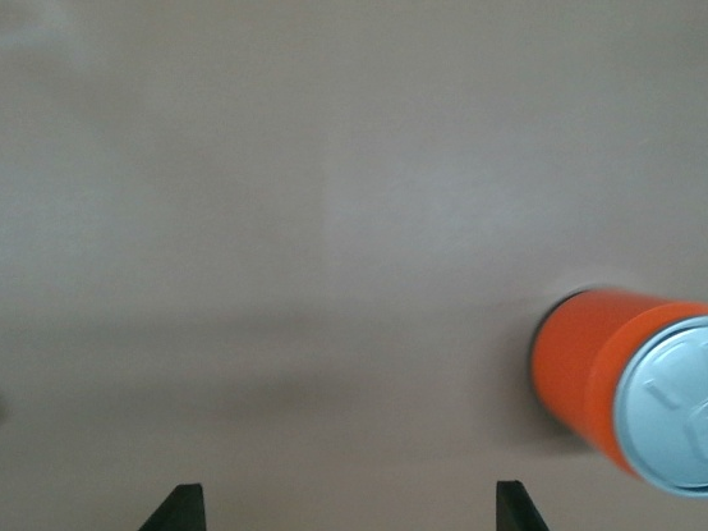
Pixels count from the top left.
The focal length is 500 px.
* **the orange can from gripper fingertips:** 15.1 in
